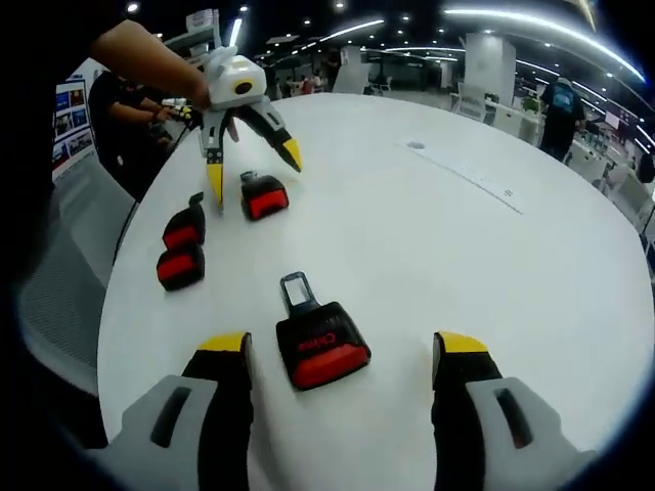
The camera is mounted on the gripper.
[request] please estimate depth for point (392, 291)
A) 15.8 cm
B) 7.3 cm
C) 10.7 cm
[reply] A
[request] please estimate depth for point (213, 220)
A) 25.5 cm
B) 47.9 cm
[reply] A
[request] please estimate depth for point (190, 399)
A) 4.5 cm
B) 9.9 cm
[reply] A
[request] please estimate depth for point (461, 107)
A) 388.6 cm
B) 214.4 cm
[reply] B
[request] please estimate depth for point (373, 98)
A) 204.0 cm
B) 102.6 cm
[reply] B
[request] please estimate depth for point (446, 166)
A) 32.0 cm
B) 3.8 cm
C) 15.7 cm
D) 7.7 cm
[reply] A
